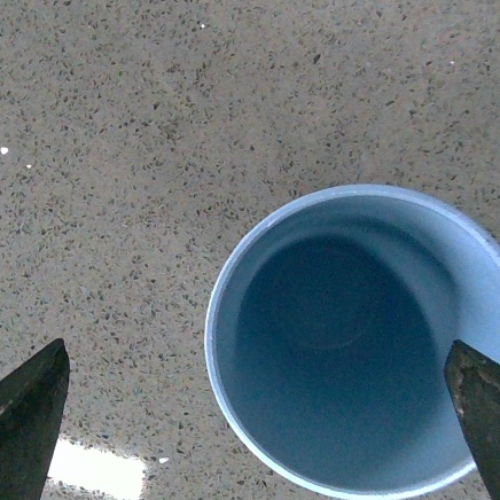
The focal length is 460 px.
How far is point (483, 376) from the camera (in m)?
0.09
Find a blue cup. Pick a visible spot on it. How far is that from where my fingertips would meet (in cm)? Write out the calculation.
Where the fingertips would meet: pixel (250, 356), depth ~ 10.2 cm
Blue cup: pixel (344, 298), depth ~ 21.0 cm
Forward = object depth - fingertip depth = 21.0 - 10.2 = 10.8 cm
Right of the fingertips ~ 5.3 cm
Down from the fingertips ~ -0.4 cm
Distance = sqrt(forward**2 + right**2 + down**2) = sqrt(10.8**2 + 5.3**2 + (-0.4)**2) = 12.0 cm
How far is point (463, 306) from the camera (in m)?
0.13
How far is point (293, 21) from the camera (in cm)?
21.5
